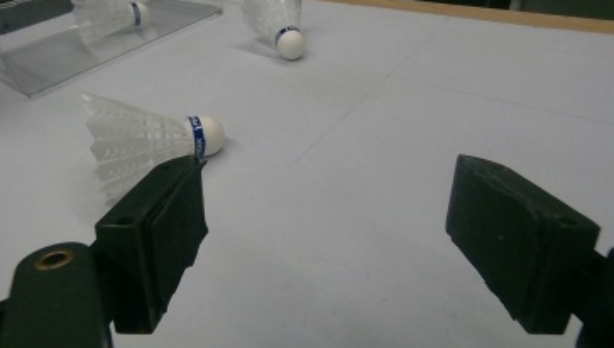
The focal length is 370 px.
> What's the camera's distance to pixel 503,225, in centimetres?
8.1cm
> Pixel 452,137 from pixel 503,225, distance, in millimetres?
163mm
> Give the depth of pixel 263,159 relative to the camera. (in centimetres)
23.2cm
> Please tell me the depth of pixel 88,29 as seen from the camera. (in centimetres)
33.5cm
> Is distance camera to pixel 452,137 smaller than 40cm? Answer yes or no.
yes
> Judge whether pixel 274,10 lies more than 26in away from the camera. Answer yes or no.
no
